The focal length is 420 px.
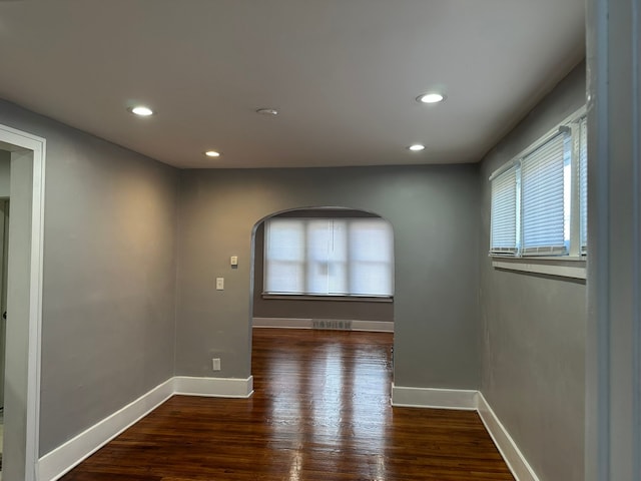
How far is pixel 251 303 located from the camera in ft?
14.7

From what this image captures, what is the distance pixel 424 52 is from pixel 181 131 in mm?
1912

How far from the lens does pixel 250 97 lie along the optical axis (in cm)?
233

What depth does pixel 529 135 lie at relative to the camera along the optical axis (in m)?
2.57

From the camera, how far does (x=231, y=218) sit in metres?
4.41

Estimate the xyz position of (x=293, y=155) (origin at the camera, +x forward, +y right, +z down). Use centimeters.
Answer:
(378, -24, -77)

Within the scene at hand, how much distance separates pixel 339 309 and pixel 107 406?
5.37 metres

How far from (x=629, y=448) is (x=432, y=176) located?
388 cm

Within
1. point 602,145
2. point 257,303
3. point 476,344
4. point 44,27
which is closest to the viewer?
point 602,145

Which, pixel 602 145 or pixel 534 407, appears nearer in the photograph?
pixel 602 145

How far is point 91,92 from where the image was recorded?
228cm

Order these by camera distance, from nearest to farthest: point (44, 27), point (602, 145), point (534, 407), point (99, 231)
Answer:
point (602, 145), point (44, 27), point (534, 407), point (99, 231)

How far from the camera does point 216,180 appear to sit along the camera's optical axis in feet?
14.5

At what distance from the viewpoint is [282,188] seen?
14.3ft

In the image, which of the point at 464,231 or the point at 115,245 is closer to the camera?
the point at 115,245

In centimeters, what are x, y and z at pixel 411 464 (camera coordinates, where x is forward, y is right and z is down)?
(300, 65, 161)

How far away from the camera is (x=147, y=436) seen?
3.39 meters

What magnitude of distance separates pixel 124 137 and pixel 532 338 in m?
3.17

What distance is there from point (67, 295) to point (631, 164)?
3.23m

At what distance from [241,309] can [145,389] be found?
1.15m

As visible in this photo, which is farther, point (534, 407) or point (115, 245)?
point (115, 245)

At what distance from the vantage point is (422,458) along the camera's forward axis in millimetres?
3082

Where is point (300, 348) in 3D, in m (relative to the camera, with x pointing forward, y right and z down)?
(6.67, -0.31, 1.72)
